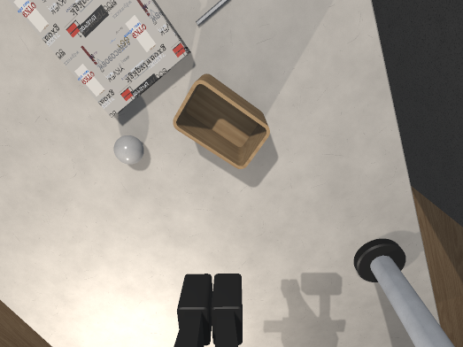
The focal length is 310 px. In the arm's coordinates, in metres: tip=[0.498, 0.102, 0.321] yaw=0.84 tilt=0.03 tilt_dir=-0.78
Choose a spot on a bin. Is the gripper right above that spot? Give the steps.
Bin: pixel (221, 121)
Spot straight below the gripper: (229, 115)
Gap right in the image: about -0.011 m
Gap up in the image: about -0.009 m
Image right, in the arm's axes = (cos(yaw), sin(yaw)) = (cos(0.84), sin(0.84)) = (0.667, 0.745)
Image up, in the arm's axes = (-sin(yaw), cos(yaw)) = (-0.745, 0.667)
Move = gap right * image right + gap up * image up = -0.011 * (0.667, 0.745) + (-0.009) * (-0.745, 0.667) = (-0.001, -0.014) m
New position = tip + move = (0.498, 0.102) + (-0.001, -0.014) = (0.497, 0.088) m
Distance to move = sqrt((-0.001)^2 + (-0.014)^2) = 0.014 m
Lined up (within 0.02 m)? 0.014 < 0.02, so yes
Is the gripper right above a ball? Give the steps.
Ball: pixel (128, 150)
Spot straight below the gripper: (229, 115)
Gap right in the image: about -0.145 m
Gap up in the image: about -0.040 m
Image right, in the arm's axes = (cos(yaw), sin(yaw)) = (cos(0.84), sin(0.84)) = (0.667, 0.745)
Image up, in the arm's axes = (-sin(yaw), cos(yaw)) = (-0.745, 0.667)
Move = gap right * image right + gap up * image up = -0.145 * (0.667, 0.745) + (-0.040) * (-0.745, 0.667) = (-0.067, -0.135) m
New position = tip + move = (0.498, 0.102) + (-0.067, -0.135) = (0.431, -0.033) m
Distance to move = sqrt((-0.067)^2 + (-0.135)^2) = 0.151 m
Lined up (within 0.02 m)? 0.151 >= 0.02, so no
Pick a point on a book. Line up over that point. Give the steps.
Book: pixel (108, 44)
Spot straight below the gripper: (229, 115)
Gap right in the image: about -0.151 m
Gap up in the image: about 0.094 m
Image right, in the arm's axes = (cos(yaw), sin(yaw)) = (cos(0.84), sin(0.84)) = (0.667, 0.745)
Image up, in the arm's axes = (-sin(yaw), cos(yaw)) = (-0.745, 0.667)
Move = gap right * image right + gap up * image up = -0.151 * (0.667, 0.745) + 0.094 * (-0.745, 0.667) = (-0.171, -0.050) m
New position = tip + move = (0.498, 0.102) + (-0.171, -0.050) = (0.327, 0.052) m
Distance to move = sqrt((-0.171)^2 + (-0.050)^2) = 0.178 m
Lined up already (within 0.02 m)? 0.178 >= 0.02, so no
